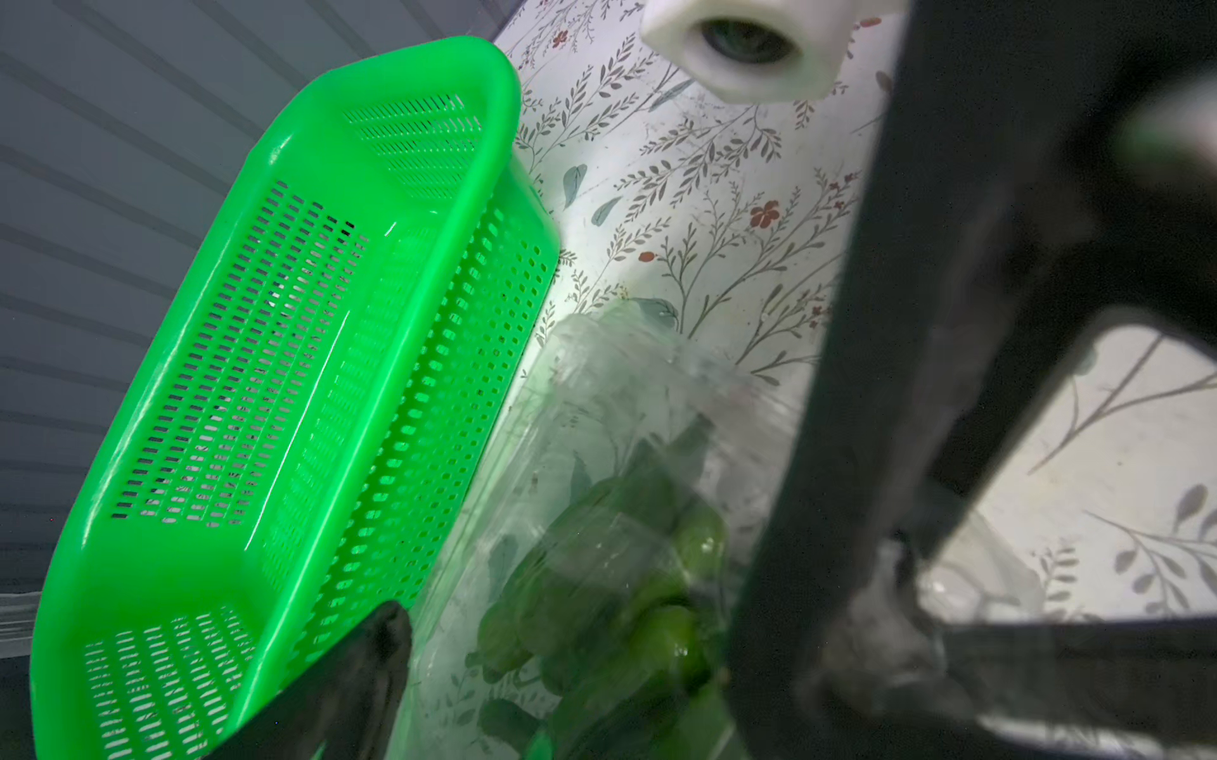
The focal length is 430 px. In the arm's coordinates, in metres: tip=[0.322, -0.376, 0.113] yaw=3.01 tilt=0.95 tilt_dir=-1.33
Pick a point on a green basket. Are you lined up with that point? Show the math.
Green basket: at (268, 505)
Where the gripper would land, going straight down: (715, 595)
Offset right in the image ≈ -0.352 m
Offset up in the image ≈ 0.054 m
Image right, in the arm's axes = (cos(yaw), sin(yaw)) = (cos(3.01), sin(3.01)) = (-0.991, 0.131)
Image up, in the arm's axes = (-sin(yaw), cos(yaw)) = (-0.131, -0.991)
Move = offset right · image right + offset up · image up = -0.352 · (-0.991, 0.131) + 0.054 · (-0.131, -0.991) = (0.342, -0.100) m
New position = tip + move = (0.322, -0.376) + (0.342, -0.100) = (0.664, -0.476) m
Distance to move = √(0.342² + (-0.100)²) = 0.356 m
Lined up (within 0.02 m)? 0.356 ≥ 0.02, so no
